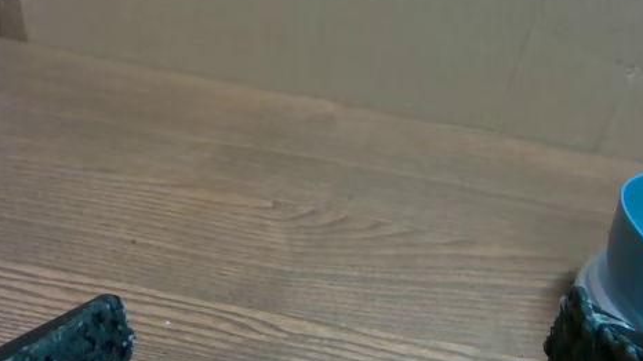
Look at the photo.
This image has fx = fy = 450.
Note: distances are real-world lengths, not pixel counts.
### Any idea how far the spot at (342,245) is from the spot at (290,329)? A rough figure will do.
0.09 metres or so.

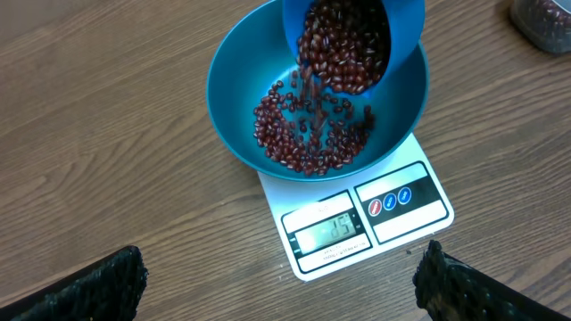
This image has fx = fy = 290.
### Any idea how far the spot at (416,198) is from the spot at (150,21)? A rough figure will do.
0.41 metres or so.

